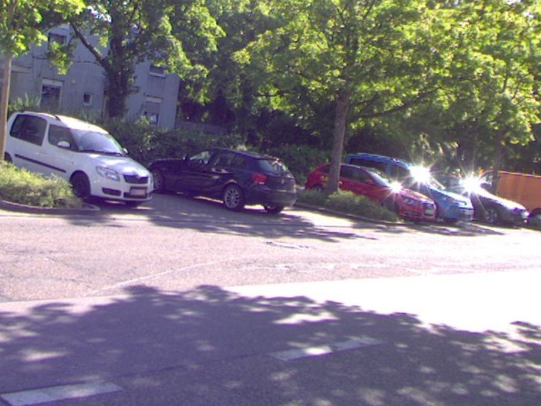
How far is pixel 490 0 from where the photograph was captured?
1205 cm

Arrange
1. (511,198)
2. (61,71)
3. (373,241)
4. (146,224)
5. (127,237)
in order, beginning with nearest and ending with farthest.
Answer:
(127,237), (146,224), (373,241), (61,71), (511,198)

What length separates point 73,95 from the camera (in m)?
36.7

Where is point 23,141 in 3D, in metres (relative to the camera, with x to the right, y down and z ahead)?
(-5.36, -1.26, 15.83)

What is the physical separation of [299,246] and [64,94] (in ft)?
85.4

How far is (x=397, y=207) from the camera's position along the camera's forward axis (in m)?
23.7

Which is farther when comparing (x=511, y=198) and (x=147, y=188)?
(x=511, y=198)

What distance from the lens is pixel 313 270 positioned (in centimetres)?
1066

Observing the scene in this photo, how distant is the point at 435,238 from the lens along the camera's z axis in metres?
20.1

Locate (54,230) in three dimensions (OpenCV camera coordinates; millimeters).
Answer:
(-3225, 411, 11027)

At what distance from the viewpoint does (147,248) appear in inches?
407

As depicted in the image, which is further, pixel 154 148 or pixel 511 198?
pixel 511 198

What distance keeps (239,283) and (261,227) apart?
768 cm

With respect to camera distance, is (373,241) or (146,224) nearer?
(146,224)

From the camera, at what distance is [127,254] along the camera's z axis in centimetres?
956

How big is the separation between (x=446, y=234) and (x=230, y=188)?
689 cm

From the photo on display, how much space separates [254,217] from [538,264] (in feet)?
19.3

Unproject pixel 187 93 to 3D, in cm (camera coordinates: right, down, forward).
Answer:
(-554, -697, 4964)

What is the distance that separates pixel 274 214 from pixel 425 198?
639cm

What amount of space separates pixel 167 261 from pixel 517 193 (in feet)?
87.1

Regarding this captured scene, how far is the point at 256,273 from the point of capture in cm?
961

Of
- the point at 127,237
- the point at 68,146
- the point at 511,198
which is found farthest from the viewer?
the point at 511,198

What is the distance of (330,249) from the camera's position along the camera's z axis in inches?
536
